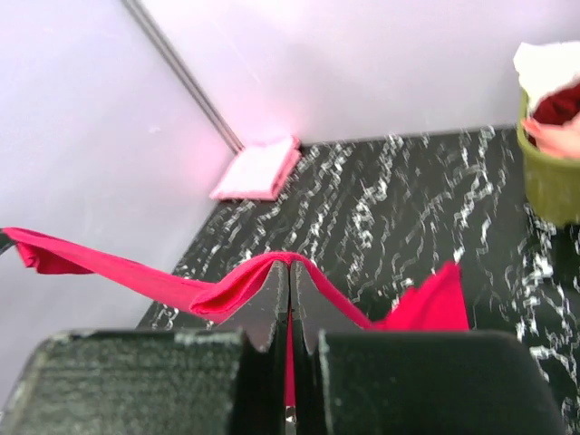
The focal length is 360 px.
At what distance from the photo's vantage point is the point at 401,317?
59.4 centimetres

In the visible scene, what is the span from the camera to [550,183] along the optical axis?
505 millimetres

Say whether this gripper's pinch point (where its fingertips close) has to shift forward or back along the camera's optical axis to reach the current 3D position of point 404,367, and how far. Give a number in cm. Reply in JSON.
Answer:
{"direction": "back", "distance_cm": 11.7}

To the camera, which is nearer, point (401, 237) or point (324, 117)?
point (401, 237)

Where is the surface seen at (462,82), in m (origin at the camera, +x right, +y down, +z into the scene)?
(0.352, -0.288, 0.733)

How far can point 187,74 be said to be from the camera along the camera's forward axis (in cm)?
102.1

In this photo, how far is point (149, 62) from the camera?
95.0 cm

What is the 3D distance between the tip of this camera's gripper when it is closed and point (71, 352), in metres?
0.12

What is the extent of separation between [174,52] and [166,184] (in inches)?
14.44

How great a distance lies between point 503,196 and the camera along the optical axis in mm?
661

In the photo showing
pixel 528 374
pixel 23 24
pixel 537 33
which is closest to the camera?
pixel 528 374

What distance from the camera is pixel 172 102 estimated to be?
1012 millimetres

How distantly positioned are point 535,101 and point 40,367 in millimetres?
683

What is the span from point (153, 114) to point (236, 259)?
0.46 m

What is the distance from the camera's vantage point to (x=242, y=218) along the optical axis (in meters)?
0.99

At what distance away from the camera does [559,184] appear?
49.6 cm

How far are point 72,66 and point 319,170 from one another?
2.093ft

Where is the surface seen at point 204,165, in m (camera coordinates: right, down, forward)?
(-0.280, -0.176, 1.114)

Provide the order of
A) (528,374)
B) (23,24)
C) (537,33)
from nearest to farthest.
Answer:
(528,374)
(537,33)
(23,24)

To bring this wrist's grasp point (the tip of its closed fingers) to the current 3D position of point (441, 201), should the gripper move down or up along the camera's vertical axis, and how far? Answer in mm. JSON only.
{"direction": "up", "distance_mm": 59}

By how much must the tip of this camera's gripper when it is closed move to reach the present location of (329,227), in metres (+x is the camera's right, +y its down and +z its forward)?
(0.084, -0.006, 0.670)

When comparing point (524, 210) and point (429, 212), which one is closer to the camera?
point (524, 210)

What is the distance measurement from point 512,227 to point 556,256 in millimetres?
83

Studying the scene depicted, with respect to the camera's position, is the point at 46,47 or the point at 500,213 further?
the point at 46,47

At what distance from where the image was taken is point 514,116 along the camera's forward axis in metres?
0.75

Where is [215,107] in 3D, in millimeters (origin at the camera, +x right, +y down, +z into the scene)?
(-245, -356, 1105)

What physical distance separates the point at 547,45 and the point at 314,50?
448 millimetres
